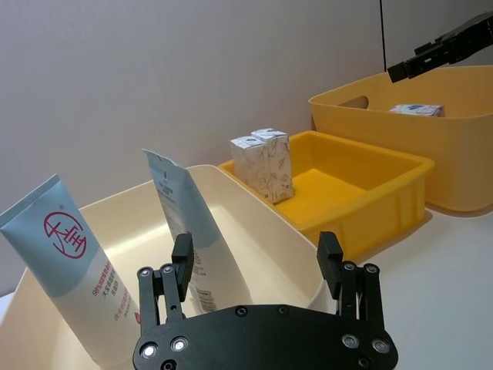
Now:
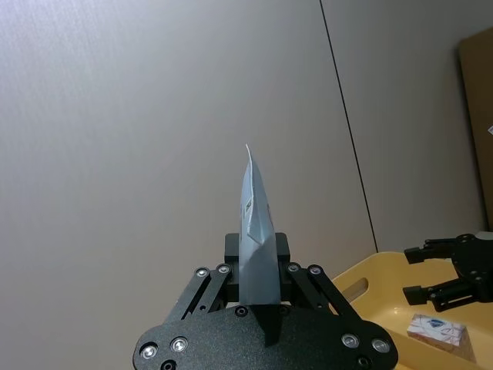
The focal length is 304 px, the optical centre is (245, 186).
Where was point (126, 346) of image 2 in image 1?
[114, 113]
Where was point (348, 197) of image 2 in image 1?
out of view
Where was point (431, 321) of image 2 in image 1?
[410, 106]
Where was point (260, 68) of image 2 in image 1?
out of view
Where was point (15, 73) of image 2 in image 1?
out of view
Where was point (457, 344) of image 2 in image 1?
[426, 116]
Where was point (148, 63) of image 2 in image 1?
out of view
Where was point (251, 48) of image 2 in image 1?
out of view
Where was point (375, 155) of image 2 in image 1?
out of view
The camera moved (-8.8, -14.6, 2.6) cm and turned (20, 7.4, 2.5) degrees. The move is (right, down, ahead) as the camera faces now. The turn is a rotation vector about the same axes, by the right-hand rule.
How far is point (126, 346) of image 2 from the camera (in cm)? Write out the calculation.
Same point in image 1: (114, 113)
Lens distortion: small
Corrected for the turn = (114, 113) rotated by (-20, -7.4, -2.5) degrees = (66, 226)
Shift in y = 226 − 346 = -120 px
Pixels from centre = 226 − 186 = 40 px
Depth = (focal length × move down − pixels from centre × move ahead) ÷ shift = (304 × (-14.6) − 40 × 2.6) ÷ (-120) = (-4438.4 − 104) ÷ (-120) = -4542.4 ÷ (-120) = 37.9 cm
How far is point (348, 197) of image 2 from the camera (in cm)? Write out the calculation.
Same point in image 1: out of view, so can't triangulate
Depth ≈ 57.7 cm
